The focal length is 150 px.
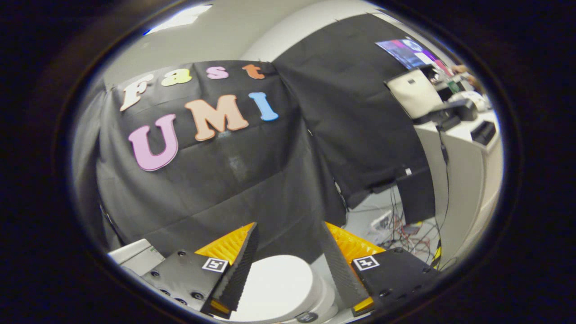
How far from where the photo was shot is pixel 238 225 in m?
0.625

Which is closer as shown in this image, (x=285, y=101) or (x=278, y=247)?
(x=278, y=247)

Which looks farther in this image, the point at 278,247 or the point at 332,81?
the point at 332,81

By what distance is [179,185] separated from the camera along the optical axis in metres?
0.524

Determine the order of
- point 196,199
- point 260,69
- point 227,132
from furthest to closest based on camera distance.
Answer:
point 260,69 → point 227,132 → point 196,199

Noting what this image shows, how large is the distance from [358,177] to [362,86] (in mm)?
764

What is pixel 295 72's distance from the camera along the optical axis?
3.425ft

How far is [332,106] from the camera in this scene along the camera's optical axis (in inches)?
38.21

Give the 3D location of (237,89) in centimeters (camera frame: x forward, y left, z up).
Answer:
(83.7, 37.7, 62.2)

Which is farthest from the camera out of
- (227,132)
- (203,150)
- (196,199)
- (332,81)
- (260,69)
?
(260,69)

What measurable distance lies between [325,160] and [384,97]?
0.676 meters

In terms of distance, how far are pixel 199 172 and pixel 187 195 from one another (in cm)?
13.8

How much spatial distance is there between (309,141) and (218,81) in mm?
852

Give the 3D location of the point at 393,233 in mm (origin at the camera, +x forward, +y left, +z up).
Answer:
(558, -527, -390)

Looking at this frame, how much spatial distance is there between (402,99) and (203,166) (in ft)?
3.153

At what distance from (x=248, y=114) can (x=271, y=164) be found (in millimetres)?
386

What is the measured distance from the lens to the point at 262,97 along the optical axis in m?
0.942

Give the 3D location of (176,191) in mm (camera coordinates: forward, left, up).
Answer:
(508, 522, -119)

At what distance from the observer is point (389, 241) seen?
0.517 m

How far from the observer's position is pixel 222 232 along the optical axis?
1.871 feet

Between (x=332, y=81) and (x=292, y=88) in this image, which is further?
(x=292, y=88)

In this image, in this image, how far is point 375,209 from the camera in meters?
0.917

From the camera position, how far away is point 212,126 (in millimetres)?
677
